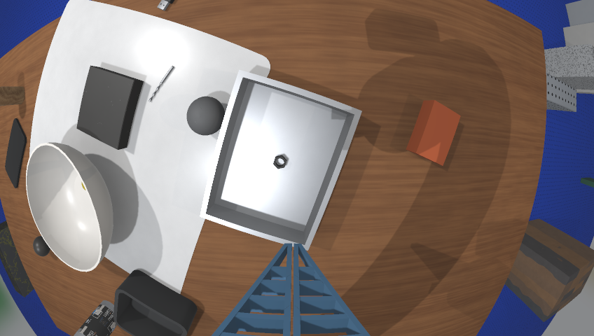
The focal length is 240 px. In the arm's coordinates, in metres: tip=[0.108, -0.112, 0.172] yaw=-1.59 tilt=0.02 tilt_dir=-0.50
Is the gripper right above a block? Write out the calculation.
Block: pixel (433, 131)
Going straight down, the gripper lands at: (292, 171)
Offset right in the image ≈ 0.155 m
Offset up in the image ≈ 0.053 m
Image right, in the arm's axes = (cos(yaw), sin(yaw)) = (cos(-1.59), sin(-1.59)) = (-0.019, -1.000)
Image up, in the arm's axes = (-sin(yaw), cos(yaw)) = (1.000, -0.019)
Move = offset right × image right + offset up × image up = 0.155 × (-0.019, -1.000) + 0.053 × (1.000, -0.019) = (0.050, -0.156) m
Target = tip + move = (0.108, -0.112) + (0.050, -0.156) = (0.158, -0.268) m
Distance to move = √(0.050² + (-0.156)²) = 0.164 m
Lined up (within 0.02 m)? 0.164 ≥ 0.02, so no
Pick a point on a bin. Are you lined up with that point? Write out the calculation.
Bin: pixel (154, 301)
Going straight down, the gripper lands at: (292, 171)
Offset right in the image ≈ -0.196 m
Offset up in the image ≈ -0.188 m
Image right, in the arm's axes = (cos(yaw), sin(yaw)) = (cos(-1.59), sin(-1.59)) = (-0.019, -1.000)
Image up, in the arm's axes = (-sin(yaw), cos(yaw)) = (1.000, -0.019)
Move = offset right × image right + offset up × image up = -0.196 × (-0.019, -1.000) + (-0.188) × (1.000, -0.019) = (-0.184, 0.200) m
Target = tip + move = (0.108, -0.112) + (-0.184, 0.200) = (-0.076, 0.088) m
Distance to move = √((-0.184)² + 0.200²) = 0.272 m
Lined up (within 0.02 m)? 0.272 ≥ 0.02, so no
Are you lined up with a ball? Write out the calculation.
Ball: pixel (205, 115)
Going straight down, the gripper lands at: (292, 171)
Offset right in the image ≈ -0.084 m
Offset up in the image ≈ 0.061 m
Image right, in the arm's axes = (cos(yaw), sin(yaw)) = (cos(-1.59), sin(-1.59)) = (-0.019, -1.000)
Image up, in the arm's axes = (-sin(yaw), cos(yaw)) = (1.000, -0.019)
Move = offset right × image right + offset up × image up = -0.084 × (-0.019, -1.000) + 0.061 × (1.000, -0.019) = (0.063, 0.083) m
Target = tip + move = (0.108, -0.112) + (0.063, 0.083) = (0.171, -0.029) m
Distance to move = √(0.063² + 0.083²) = 0.104 m
Lined up (within 0.02 m)? 0.104 ≥ 0.02, so no
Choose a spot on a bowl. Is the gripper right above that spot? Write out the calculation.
Bowl: pixel (69, 204)
Going straight down, the gripper lands at: (292, 171)
Offset right in the image ≈ -0.361 m
Offset up in the image ≈ -0.062 m
Image right, in the arm's axes = (cos(yaw), sin(yaw)) = (cos(-1.59), sin(-1.59)) = (-0.019, -1.000)
Image up, in the arm's axes = (-sin(yaw), cos(yaw)) = (1.000, -0.019)
Move = offset right × image right + offset up × image up = -0.361 × (-0.019, -1.000) + (-0.062) × (1.000, -0.019) = (-0.055, 0.362) m
Target = tip + move = (0.108, -0.112) + (-0.055, 0.362) = (0.053, 0.250) m
Distance to move = √((-0.055)² + 0.362²) = 0.366 m
Lined up (within 0.02 m)? 0.366 ≥ 0.02, so no
